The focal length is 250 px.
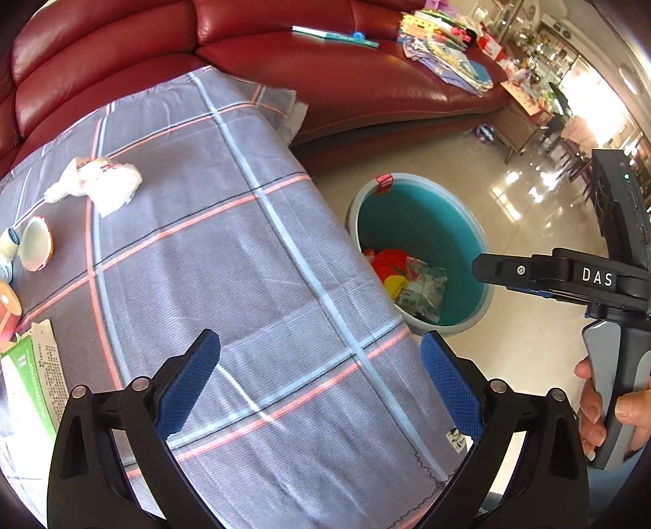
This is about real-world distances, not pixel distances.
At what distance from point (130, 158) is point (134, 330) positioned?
0.192 meters

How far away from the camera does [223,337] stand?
0.156 m

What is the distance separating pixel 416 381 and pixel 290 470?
11.3 centimetres

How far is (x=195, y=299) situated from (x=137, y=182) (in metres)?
0.122

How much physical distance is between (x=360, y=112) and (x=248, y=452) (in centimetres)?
64.7

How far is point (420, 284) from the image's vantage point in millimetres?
371

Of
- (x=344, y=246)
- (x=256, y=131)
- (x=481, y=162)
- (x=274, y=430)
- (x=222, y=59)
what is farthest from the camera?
(x=481, y=162)

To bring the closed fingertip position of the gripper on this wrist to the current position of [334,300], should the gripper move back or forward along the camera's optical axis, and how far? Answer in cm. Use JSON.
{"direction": "forward", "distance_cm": 5.2}

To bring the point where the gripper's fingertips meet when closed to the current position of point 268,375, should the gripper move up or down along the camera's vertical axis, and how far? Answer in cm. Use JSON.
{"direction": "down", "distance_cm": 3.9}

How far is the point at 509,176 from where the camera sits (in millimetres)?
1266

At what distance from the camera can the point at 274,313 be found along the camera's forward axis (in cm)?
17.0

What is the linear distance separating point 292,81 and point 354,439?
0.607m

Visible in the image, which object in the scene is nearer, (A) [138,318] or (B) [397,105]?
(A) [138,318]

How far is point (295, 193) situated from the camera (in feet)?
0.705

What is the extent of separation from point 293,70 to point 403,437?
2.223 ft

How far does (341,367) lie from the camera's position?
0.539 ft

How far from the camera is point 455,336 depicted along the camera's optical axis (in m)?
0.712

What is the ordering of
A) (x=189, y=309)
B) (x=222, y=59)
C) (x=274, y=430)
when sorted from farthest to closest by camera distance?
(x=222, y=59) > (x=189, y=309) > (x=274, y=430)

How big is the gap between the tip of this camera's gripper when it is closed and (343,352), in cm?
5.1

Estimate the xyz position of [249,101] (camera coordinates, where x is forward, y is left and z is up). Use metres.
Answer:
(0.271, 0.090, 0.214)

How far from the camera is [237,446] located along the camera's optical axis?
12.7 centimetres

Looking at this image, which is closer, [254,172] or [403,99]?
[254,172]

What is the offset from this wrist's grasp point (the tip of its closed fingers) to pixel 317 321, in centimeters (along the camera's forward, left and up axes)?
(4.4, -0.1, -0.6)

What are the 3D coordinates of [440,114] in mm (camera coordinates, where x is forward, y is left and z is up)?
(707, -445, 544)

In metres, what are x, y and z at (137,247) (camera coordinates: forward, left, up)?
(0.168, 0.149, 0.014)

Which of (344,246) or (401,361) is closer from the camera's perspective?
(401,361)

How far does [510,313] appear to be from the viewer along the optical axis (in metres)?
0.793
